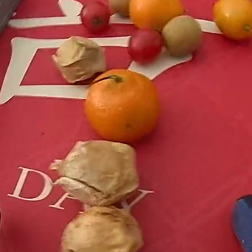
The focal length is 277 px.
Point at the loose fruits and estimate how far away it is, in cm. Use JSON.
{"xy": [122, 105], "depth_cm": 12.0}
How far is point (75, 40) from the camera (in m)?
0.15
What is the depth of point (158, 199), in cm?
11.5
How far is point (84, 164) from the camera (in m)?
0.10
